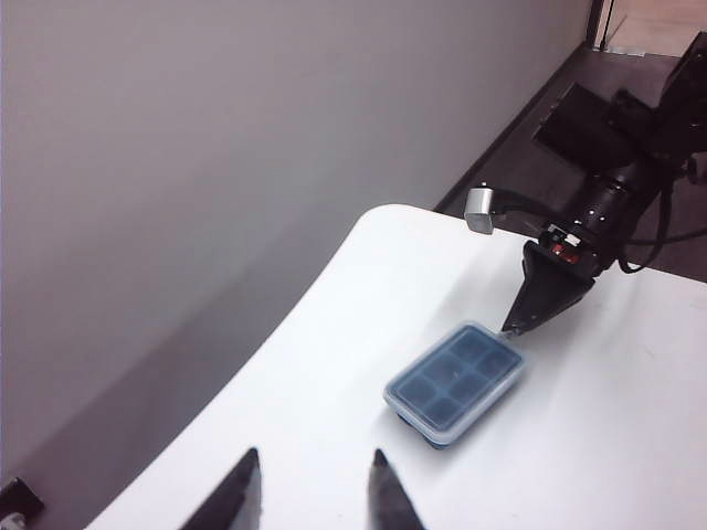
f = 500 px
Question: Depth estimate for the tray near 455,382, please. Report lengths in cm. Return JSON.
Answer: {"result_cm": 40.5}

Question: What's the z-distance of the spot at 569,51 from the camera? Report lengths in cm. Return JSON.
Answer: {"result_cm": 277.3}

Question: how far is the spot at 228,149 from the tray near 455,382 in real life
Report lengths in cm. Return JSON.
Answer: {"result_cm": 60.9}

Question: between the spot at 676,297 and the spot at 298,239 which is further from camera
Return JSON.
Answer: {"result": "spot at 298,239"}

